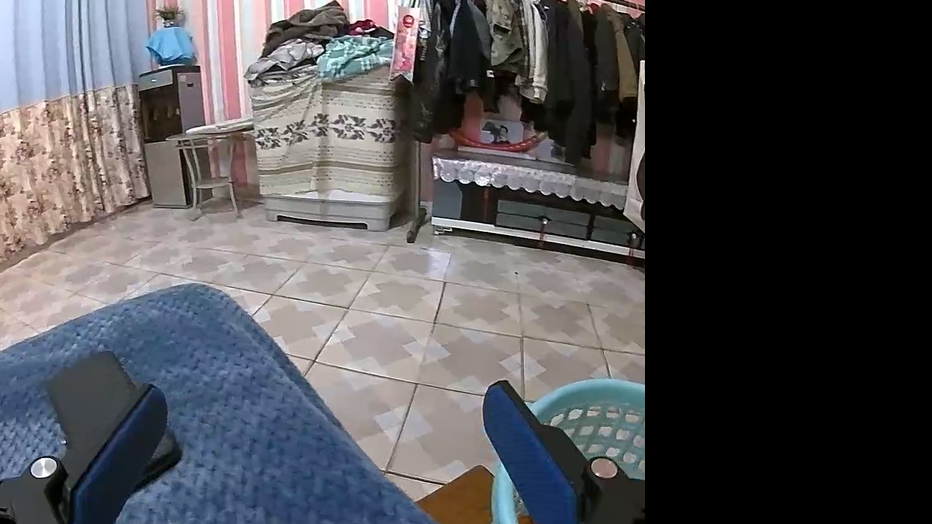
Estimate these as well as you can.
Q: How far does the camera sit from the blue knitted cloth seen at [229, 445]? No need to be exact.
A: 25 cm
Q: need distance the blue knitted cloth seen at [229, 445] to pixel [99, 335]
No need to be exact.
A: 21 cm
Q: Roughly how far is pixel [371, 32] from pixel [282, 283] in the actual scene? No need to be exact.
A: 142 cm
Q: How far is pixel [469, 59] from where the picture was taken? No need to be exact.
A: 145 cm
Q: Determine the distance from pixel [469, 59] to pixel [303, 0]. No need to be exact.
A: 123 cm
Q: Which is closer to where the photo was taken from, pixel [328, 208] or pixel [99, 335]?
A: pixel [99, 335]
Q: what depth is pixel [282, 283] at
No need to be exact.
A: 155 cm
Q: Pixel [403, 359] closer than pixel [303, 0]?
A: yep
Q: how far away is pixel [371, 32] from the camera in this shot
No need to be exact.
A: 182 cm
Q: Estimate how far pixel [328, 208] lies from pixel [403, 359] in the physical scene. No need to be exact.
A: 113 cm
